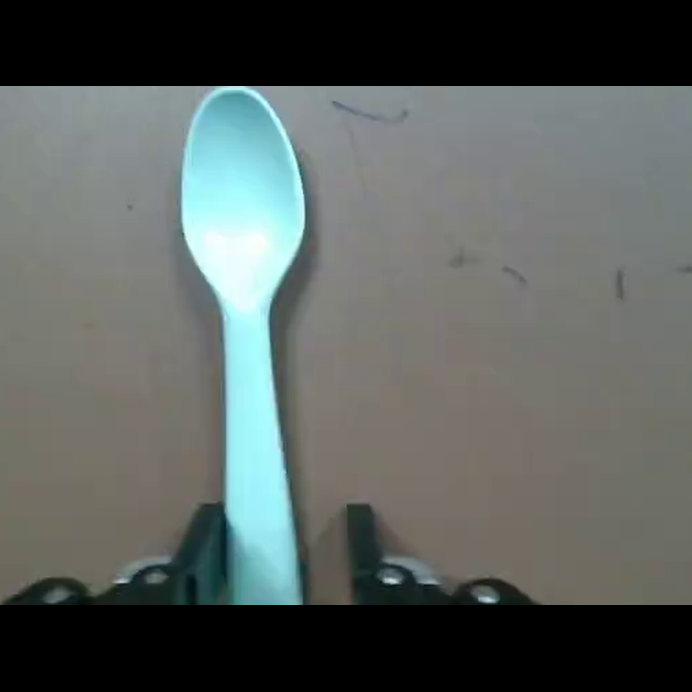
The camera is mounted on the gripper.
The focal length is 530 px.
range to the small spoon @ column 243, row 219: 0.136 metres
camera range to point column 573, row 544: 0.148 metres
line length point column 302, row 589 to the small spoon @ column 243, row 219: 0.106 metres
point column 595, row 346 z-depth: 0.143 metres
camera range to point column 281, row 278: 0.138 metres
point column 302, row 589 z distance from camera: 0.153 metres
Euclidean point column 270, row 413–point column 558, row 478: 0.080 metres
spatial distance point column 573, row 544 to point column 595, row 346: 0.054 metres
